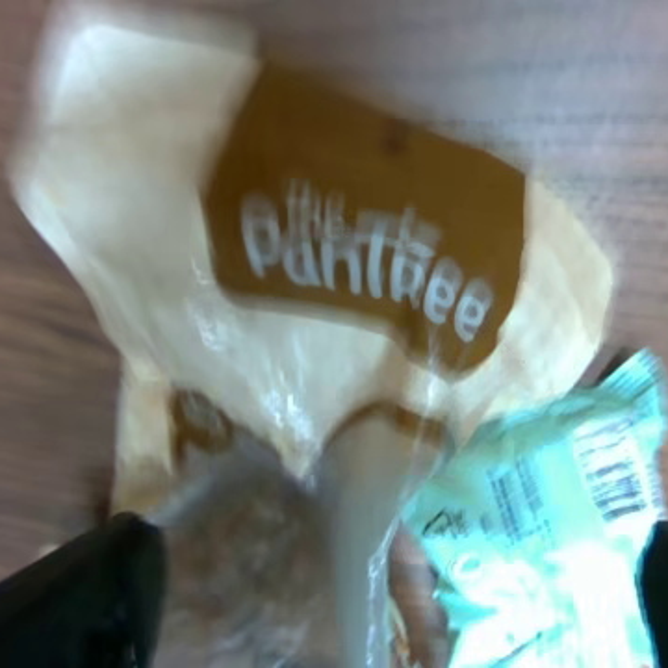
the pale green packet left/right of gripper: Right
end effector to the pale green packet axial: 2 inches
